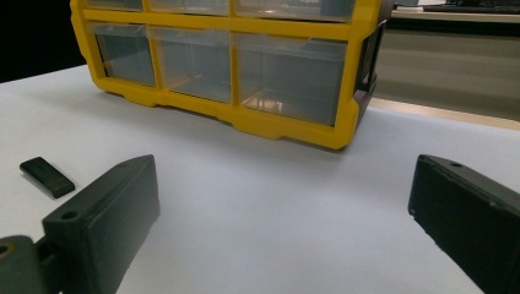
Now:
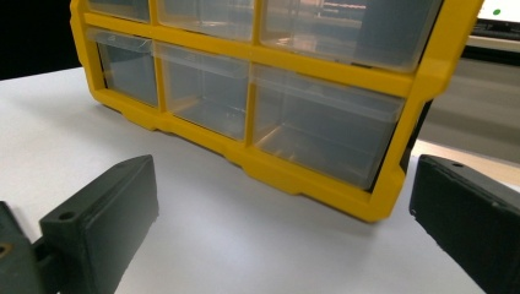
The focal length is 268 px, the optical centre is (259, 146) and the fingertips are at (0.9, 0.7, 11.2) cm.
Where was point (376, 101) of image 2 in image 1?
[327, 47]
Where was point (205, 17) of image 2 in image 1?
[189, 3]
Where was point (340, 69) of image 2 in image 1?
[298, 26]
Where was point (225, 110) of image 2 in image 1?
[214, 85]
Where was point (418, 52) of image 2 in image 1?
[352, 3]
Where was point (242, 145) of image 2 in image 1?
[230, 105]
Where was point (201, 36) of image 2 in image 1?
[187, 16]
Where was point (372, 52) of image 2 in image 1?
[320, 9]
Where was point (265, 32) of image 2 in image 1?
[239, 6]
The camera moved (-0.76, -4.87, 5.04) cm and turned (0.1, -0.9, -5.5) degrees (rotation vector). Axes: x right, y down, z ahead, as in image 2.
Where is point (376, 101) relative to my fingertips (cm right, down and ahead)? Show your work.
In image 1: (327, 47)
Lens distortion: small
Corrected for the turn = (327, 47) rotated by (-0.1, 0.9, 5.5) degrees = (341, 54)
Disparity in y = 54 − 101 = -47 px
Pixels from centre = 54 − 146 = -92 px
Depth = (focal length × move down − pixels from centre × move ahead) / disparity = (268 × (-4.87) − (-92) × 5.04) / (-47) = (-1305.16 − (-463.68)) / (-47) = -841.48 / (-47) = 17.9 cm
Right of the camera = (x − centre x) × depth / focal length = (376 − 259) × 17.9 / 268 = 7.8 cm
Down from the camera = (y − centre y) × depth / focal length = (101 − 146) × 17.9 / 268 = -3.0 cm
Offset = (right, down, depth) − fingertips = (7.8, -3.0, 17.9) − (0.9, 0.7, 11.2) = (6.9, -3.7, 6.7) cm
Between the fingers? no
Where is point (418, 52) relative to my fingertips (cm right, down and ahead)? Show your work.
In image 1: (352, 3)
Lens distortion: small
Corrected for the turn = (352, 3) rotated by (-0.1, 0.9, 5.5) degrees = (370, 13)
Disparity in x = 370 − 418 = -48 px
Pixels from centre = 370 − 259 = 111 px
Depth = (focal length × move right − pixels from centre × move ahead) / disparity = (268 × (-0.76) − 111 × 5.04) / (-48) = (-203.68 − 559.44) / (-48) = -763.12 / (-48) = 15.9 cm
Right of the camera ≈ 9.6 cm
Down from the camera ≈ -5.7 cm
Offset = (right, down, depth) − fingertips = (9.6, -5.7, 15.9) − (0.9, 0.7, 11.2) = (8.7, -6.4, 4.7) cm
Between the fingers? no
